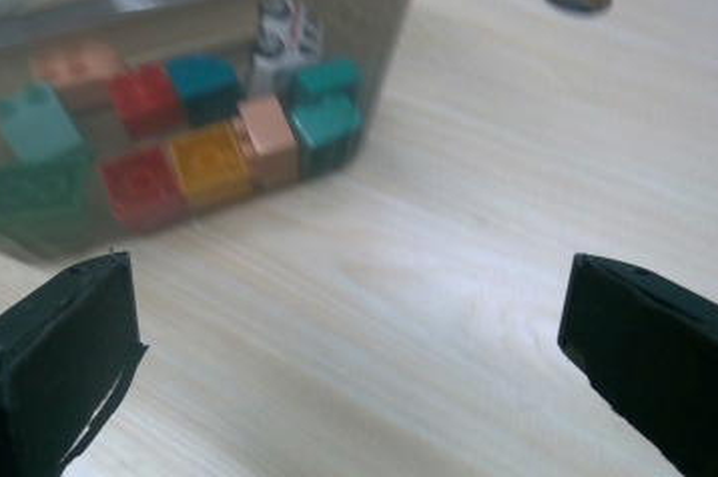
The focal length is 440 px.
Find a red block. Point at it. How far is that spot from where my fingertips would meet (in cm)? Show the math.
Where the fingertips would meet: pixel (342, 261), depth ≈ 11.2 cm
Red block: pixel (145, 193), depth ≈ 19.3 cm
Forward = object depth - fingertip depth = 19.3 - 11.2 = 8.1 cm
Right of the fingertips ≈ -8.1 cm
Down from the fingertips ≈ -2.6 cm
Straight-line distance = sqrt(forward^2 + right^2 + down^2) = sqrt(8.1^2 + (-8.1)^2 + (-2.6)^2) = 11.7 cm
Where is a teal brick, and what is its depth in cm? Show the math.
Position in the image: (35, 125)
Edges: (11, 147), (67, 112)
Size in pixels = sqrt((67 - 11)^2 + (147 - 112)^2) = 66 px
Real size ≈ 2.2 cm
Distance = focal length * real size / size in pixels = 440 * 2.2 / 66 = 14.7 cm
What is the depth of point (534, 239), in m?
0.22
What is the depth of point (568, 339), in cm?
8.4
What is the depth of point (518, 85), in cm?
27.2
